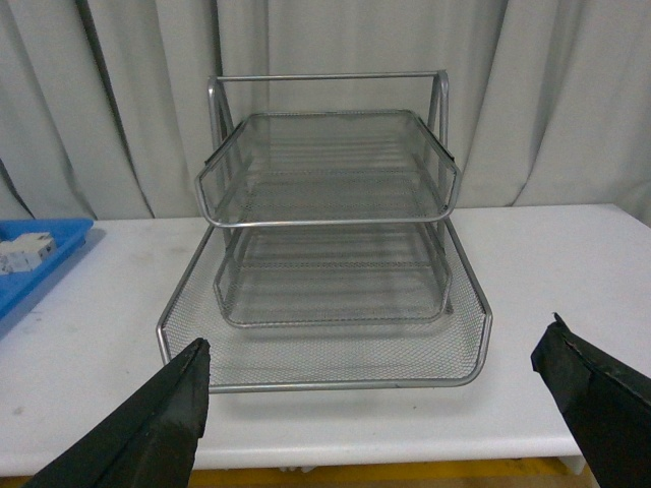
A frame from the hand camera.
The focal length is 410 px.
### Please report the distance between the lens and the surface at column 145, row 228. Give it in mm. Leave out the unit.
707

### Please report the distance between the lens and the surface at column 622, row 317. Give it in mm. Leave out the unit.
492

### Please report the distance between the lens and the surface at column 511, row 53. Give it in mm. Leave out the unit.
588

